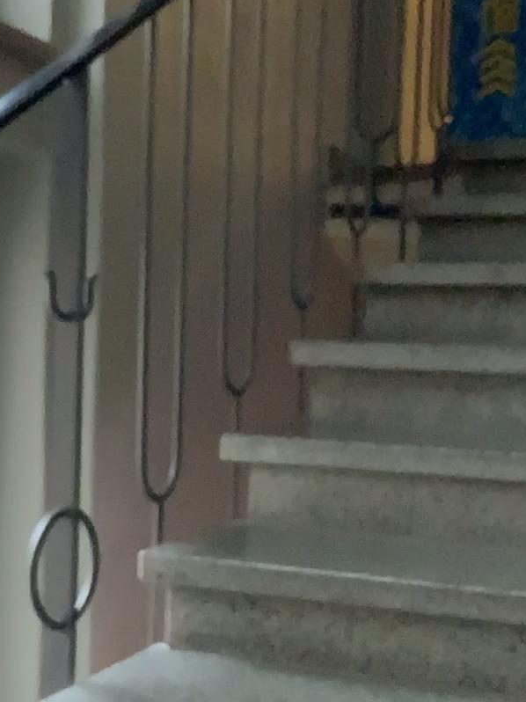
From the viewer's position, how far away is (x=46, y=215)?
8.59ft

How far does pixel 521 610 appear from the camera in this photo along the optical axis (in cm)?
200

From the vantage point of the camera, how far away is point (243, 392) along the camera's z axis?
2824 mm

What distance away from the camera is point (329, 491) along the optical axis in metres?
2.48

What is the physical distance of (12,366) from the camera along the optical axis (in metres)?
2.50

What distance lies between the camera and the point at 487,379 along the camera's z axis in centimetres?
271

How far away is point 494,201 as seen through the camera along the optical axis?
3.28 meters

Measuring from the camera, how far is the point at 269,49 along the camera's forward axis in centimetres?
295

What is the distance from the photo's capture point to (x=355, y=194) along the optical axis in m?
3.24

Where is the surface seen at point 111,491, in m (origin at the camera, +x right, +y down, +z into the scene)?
(-0.30, 0.28, 2.85)
